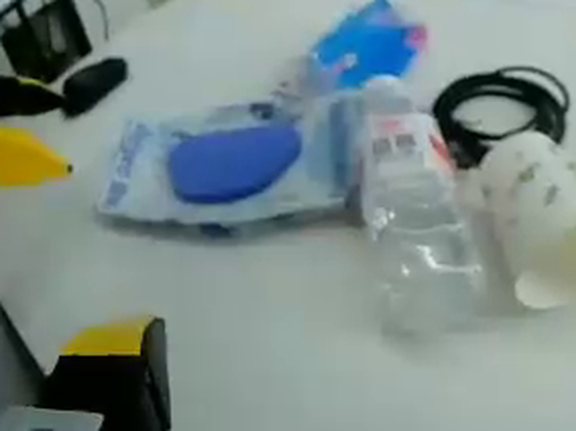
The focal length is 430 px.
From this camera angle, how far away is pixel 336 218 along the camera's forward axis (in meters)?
0.273

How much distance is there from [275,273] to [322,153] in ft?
0.299

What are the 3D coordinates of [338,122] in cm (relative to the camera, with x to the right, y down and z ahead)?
(3.5, -6.5, 29.7)

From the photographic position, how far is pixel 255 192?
0.294m

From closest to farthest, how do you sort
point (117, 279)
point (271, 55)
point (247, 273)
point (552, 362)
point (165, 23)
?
point (552, 362), point (247, 273), point (117, 279), point (271, 55), point (165, 23)

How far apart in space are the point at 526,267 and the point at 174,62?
0.442 m

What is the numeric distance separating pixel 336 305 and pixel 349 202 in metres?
0.065

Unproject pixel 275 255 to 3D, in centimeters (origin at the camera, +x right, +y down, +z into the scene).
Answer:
(-0.8, 2.4, 26.7)

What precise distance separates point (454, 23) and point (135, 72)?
38.1cm

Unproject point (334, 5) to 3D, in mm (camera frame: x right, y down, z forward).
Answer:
(49, -257, 486)

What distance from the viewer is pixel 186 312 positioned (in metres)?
0.256

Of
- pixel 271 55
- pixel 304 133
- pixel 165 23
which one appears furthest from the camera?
pixel 165 23

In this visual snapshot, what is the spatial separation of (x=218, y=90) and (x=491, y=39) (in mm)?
276

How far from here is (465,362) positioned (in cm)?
19.2

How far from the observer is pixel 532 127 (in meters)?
0.270

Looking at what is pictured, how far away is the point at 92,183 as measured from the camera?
36.4 centimetres

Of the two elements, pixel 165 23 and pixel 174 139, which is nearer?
pixel 174 139

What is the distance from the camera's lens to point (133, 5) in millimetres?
1857

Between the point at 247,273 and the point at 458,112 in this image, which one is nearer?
the point at 247,273

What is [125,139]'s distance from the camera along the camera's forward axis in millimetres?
348

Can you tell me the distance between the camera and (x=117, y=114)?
431 mm

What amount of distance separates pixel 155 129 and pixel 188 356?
0.211 m

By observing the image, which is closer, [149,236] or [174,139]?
[149,236]
